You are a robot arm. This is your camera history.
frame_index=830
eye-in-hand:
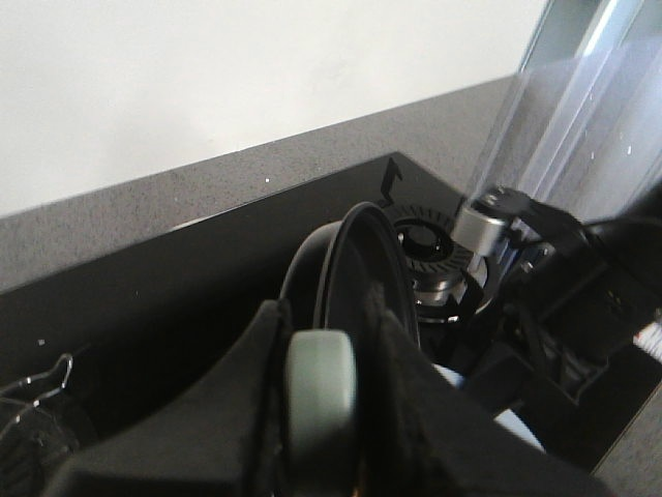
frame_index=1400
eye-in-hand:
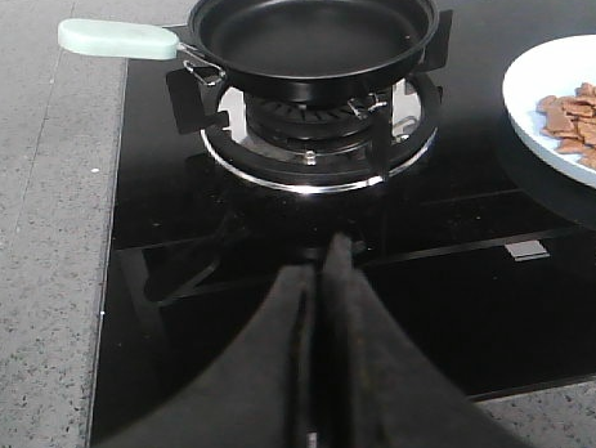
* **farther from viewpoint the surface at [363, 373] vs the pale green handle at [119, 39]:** the pale green handle at [119, 39]
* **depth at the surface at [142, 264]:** 380 millimetres
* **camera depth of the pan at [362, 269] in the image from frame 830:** 229 millimetres
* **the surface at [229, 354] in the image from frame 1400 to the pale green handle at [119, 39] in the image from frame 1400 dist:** 295 millimetres
